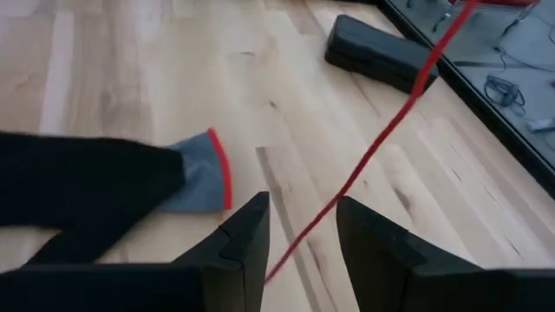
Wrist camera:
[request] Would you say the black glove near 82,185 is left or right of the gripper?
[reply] left
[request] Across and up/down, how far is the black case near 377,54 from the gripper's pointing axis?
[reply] 0.12 metres to the right, then 0.05 metres up
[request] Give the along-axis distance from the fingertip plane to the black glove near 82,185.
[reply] 0.09 metres
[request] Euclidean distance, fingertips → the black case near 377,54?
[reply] 0.34 metres
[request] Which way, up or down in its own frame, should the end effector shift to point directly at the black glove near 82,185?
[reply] down
